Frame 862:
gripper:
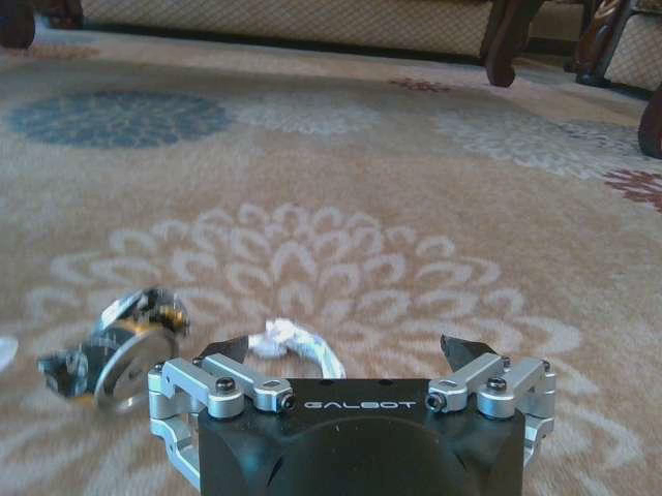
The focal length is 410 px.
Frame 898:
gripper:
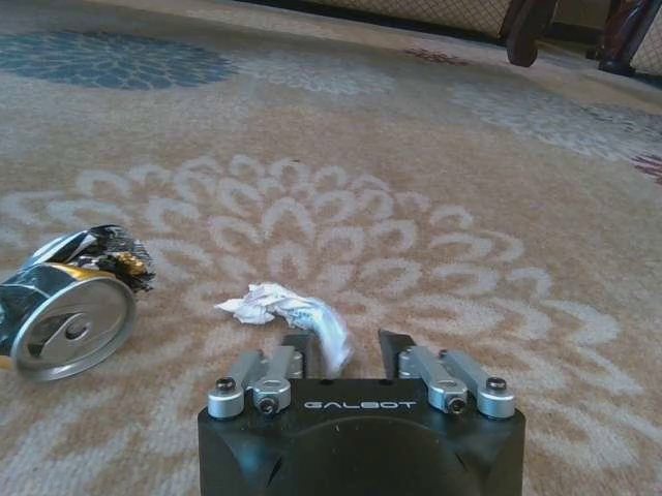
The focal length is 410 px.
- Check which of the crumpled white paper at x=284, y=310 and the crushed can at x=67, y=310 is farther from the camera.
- The crumpled white paper is further away.
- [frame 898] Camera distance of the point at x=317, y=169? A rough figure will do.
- Looks like 42 cm.
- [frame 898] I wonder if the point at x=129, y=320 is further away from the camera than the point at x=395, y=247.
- No.
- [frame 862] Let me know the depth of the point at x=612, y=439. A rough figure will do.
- 25 cm, roughly.
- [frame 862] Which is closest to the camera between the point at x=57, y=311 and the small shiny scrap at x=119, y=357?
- The small shiny scrap at x=119, y=357, by the look of it.
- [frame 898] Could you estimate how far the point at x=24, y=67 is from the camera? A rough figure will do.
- Looks like 54 cm.
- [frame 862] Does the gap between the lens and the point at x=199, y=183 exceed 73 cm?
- No.
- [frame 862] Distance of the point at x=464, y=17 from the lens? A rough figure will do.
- I'd say 167 cm.
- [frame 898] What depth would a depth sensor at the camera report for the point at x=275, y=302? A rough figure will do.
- 24 cm from the camera.
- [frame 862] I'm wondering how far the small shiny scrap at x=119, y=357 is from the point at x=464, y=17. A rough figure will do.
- 192 cm
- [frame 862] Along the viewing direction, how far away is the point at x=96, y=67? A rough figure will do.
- The camera is 104 cm from the point at x=96, y=67.
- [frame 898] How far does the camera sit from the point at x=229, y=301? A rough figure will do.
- The depth is 24 cm.
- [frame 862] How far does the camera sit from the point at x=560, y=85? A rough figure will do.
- Around 154 cm.
